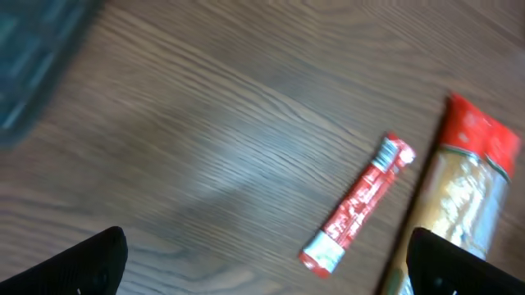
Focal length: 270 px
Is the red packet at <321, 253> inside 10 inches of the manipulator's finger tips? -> Yes.
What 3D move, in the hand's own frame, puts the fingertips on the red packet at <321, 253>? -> Right: 2.1 inches / down: 4.8 inches / forward: 4.1 inches.
